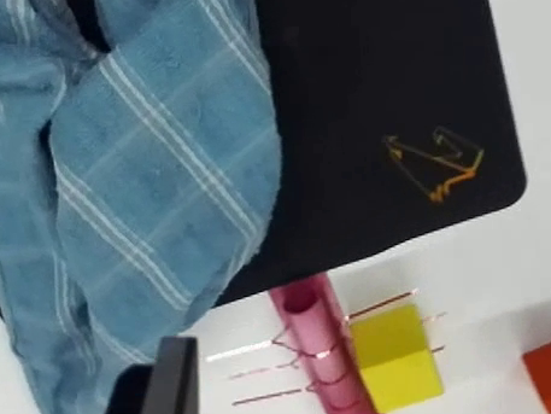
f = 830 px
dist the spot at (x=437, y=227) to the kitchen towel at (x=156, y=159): 213 millimetres
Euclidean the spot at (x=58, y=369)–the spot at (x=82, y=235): 183 millimetres
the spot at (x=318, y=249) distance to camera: 560 millimetres
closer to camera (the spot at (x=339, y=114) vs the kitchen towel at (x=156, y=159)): the kitchen towel at (x=156, y=159)
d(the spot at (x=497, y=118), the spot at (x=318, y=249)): 142 millimetres
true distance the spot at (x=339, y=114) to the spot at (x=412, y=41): 60 millimetres
